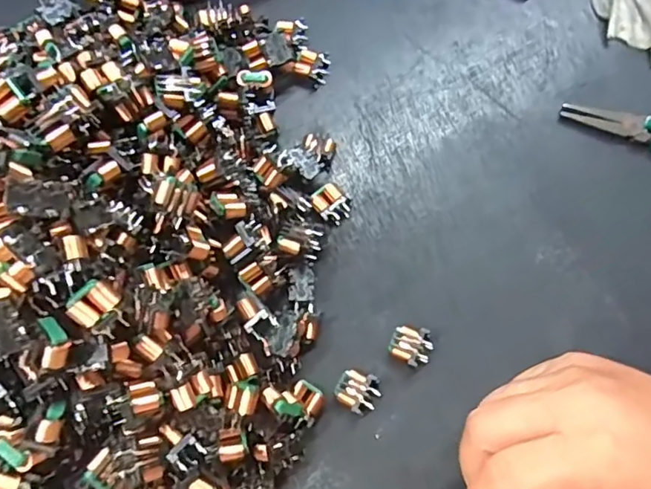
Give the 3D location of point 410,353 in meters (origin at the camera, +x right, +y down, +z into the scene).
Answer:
(0.047, 0.060, 0.306)

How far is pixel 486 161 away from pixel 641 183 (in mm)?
98

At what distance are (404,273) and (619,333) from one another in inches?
5.11

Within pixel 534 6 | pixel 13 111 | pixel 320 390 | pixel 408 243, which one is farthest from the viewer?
pixel 534 6

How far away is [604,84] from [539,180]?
87 millimetres

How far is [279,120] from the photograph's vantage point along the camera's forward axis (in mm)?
362

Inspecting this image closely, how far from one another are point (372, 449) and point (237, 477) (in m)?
0.073

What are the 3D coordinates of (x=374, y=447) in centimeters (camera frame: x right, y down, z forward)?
(2.7, 11.0, 30.2)

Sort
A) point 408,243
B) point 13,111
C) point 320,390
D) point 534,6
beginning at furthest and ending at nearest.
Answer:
1. point 534,6
2. point 408,243
3. point 320,390
4. point 13,111

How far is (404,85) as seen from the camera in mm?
369

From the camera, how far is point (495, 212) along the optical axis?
0.339 meters

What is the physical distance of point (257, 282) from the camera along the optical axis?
0.303 m

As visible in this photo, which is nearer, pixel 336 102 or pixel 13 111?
pixel 13 111

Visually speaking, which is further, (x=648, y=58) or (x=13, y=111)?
(x=648, y=58)

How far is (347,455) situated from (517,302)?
0.132 metres

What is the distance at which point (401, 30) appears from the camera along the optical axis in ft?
1.249

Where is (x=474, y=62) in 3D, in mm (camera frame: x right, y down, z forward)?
(101, -123, 373)

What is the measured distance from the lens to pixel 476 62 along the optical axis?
373 mm

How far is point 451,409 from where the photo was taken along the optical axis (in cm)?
30.7

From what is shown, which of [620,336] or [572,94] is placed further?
[572,94]

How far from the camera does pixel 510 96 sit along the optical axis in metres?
0.364

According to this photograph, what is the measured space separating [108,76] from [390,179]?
0.560ft

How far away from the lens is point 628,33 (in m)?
0.372
